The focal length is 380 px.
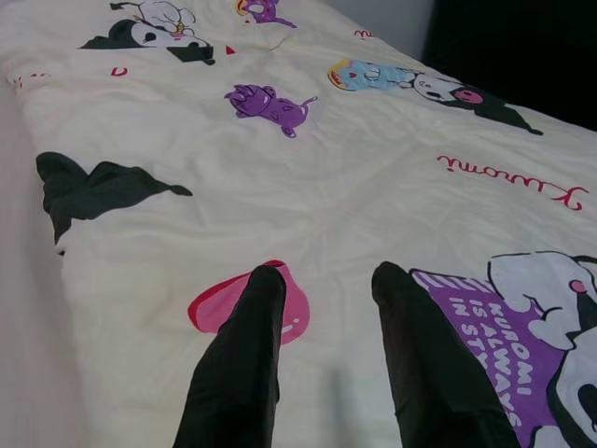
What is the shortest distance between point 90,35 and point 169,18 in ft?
0.458

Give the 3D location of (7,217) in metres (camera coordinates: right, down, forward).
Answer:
(-0.261, -0.005, 0.335)

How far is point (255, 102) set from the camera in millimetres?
453

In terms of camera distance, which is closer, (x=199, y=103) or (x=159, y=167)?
(x=159, y=167)

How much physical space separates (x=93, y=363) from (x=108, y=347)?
1.0cm

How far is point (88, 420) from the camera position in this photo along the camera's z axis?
0.610 feet

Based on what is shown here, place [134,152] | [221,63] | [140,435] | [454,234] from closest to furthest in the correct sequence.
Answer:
[140,435] < [454,234] < [134,152] < [221,63]

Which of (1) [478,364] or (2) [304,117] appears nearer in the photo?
(1) [478,364]

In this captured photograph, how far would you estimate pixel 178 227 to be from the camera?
276 millimetres

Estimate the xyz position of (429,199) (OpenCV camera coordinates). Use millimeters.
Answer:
(112, -20, 330)

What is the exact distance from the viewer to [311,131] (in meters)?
0.420

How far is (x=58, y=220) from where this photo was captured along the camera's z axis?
11.09 inches

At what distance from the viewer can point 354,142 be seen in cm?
41.1

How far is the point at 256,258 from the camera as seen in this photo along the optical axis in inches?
10.26

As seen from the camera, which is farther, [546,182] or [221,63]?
[221,63]

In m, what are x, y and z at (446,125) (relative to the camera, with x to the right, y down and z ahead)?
(0.176, -0.118, 0.460)

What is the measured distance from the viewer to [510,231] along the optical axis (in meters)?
0.300

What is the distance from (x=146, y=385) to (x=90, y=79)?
398 millimetres

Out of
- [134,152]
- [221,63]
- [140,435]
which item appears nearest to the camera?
[140,435]

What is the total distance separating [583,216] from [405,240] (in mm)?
179

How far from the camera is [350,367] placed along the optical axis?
0.203 meters

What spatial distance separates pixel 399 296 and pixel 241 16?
29.32 inches

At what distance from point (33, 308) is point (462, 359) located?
0.299 meters
